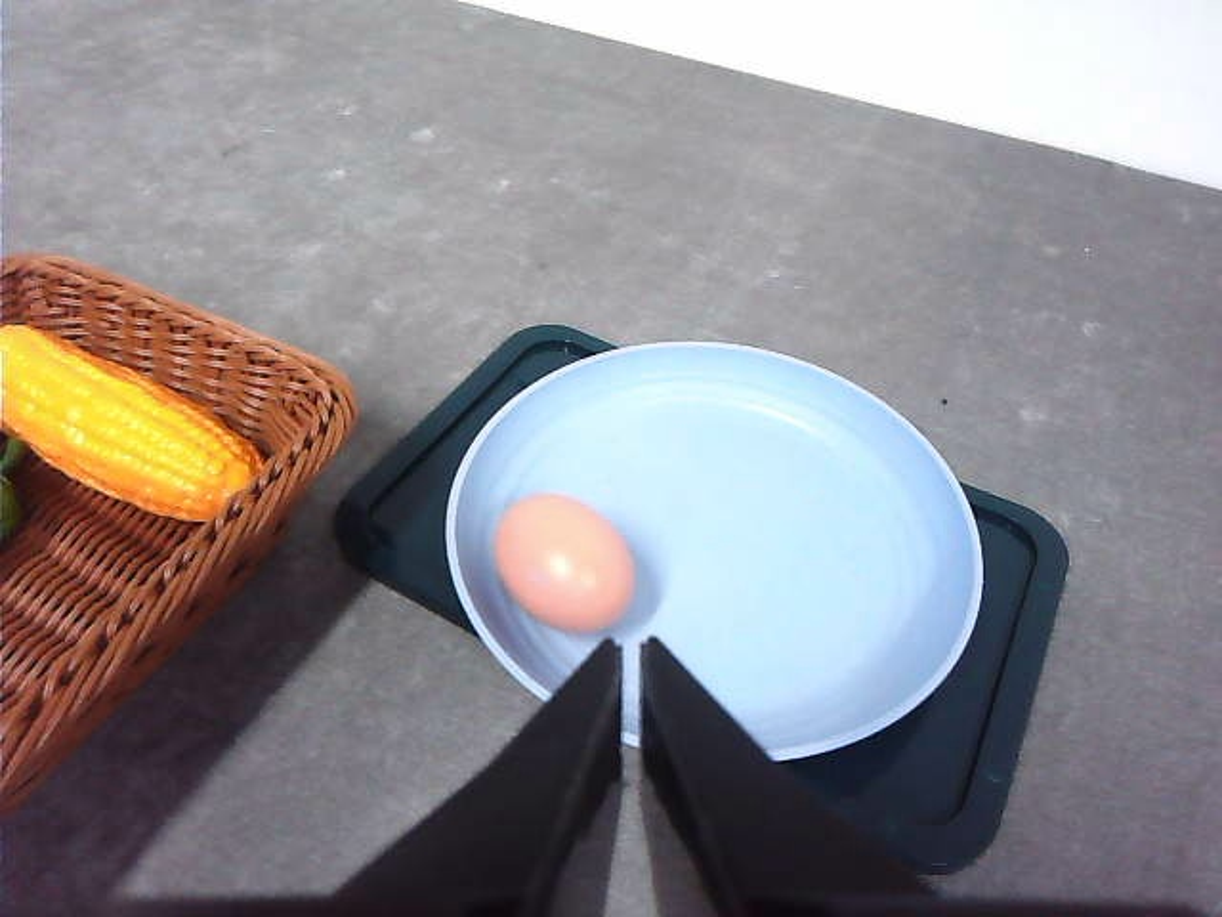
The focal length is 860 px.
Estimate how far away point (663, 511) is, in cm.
35.4
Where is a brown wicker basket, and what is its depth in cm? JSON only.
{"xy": [107, 583], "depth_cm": 32.6}
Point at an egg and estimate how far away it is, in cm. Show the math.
Location: (566, 568)
Edges: (499, 520), (626, 604)
Span in the image = sqrt((626 - 499)**2 + (604 - 520)**2) = 152 px
Physical span ~ 5.4 cm
Depth = focal length * physical span / span in the image = 860 * 5.4 / 152 = 30.6 cm
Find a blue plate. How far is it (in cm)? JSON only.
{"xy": [799, 530], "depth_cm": 35.0}
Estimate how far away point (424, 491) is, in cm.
36.5
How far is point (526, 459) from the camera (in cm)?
35.8
